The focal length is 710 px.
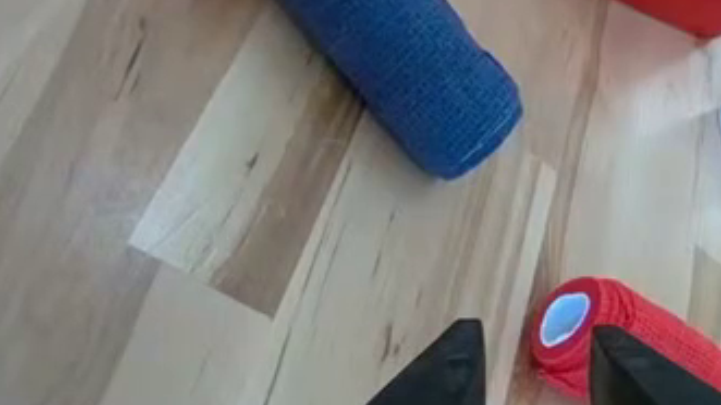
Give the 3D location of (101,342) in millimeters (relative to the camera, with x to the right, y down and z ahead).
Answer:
(-63, 35, 186)

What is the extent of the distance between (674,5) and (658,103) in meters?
0.056

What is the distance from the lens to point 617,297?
0.766 ft

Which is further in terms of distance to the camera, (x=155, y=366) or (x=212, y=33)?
(x=212, y=33)

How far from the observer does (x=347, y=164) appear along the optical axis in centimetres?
24.0

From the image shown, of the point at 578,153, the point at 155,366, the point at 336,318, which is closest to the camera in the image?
the point at 155,366

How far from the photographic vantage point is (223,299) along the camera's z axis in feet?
0.672

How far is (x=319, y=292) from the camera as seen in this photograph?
220 millimetres

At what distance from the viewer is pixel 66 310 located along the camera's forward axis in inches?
7.27

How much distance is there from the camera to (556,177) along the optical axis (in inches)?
11.48

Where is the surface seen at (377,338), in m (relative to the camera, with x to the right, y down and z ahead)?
(0.006, 0.043, 0.225)

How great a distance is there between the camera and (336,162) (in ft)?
0.780

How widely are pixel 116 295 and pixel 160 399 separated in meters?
0.029

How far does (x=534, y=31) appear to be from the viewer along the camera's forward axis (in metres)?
0.313

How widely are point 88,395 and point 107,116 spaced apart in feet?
0.242

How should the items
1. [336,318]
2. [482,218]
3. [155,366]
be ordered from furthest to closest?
[482,218], [336,318], [155,366]

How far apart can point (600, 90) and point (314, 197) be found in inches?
6.61

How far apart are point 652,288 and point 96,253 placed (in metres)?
0.228

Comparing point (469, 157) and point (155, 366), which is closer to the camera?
point (155, 366)

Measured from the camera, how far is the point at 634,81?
34.4cm

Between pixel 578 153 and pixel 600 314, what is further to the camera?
pixel 578 153

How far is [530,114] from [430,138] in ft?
0.264

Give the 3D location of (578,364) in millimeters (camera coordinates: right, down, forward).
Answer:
(76, 56, 234)
